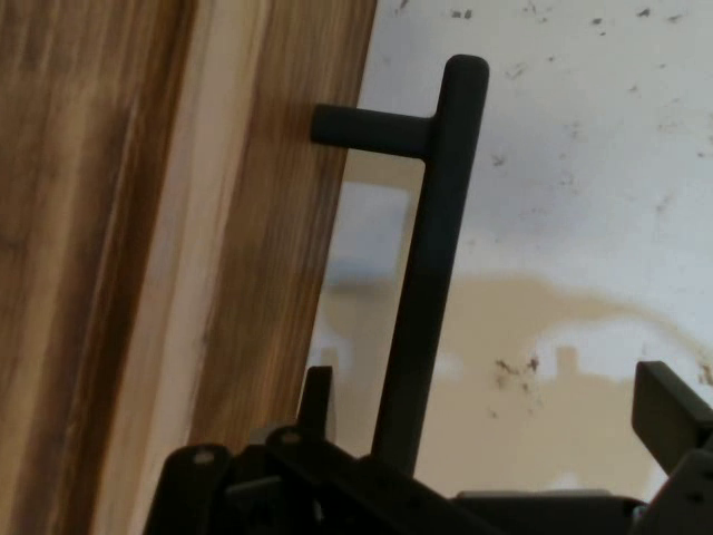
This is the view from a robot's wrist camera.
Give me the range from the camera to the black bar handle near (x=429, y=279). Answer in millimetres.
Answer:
216 millimetres.
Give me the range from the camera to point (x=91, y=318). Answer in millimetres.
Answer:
174 millimetres.
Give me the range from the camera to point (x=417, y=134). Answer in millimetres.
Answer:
224 millimetres.
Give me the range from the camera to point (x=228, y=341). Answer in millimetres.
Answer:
197 millimetres.
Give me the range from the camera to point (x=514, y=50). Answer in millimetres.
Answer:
286 millimetres.
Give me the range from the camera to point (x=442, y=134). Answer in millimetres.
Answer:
219 millimetres.
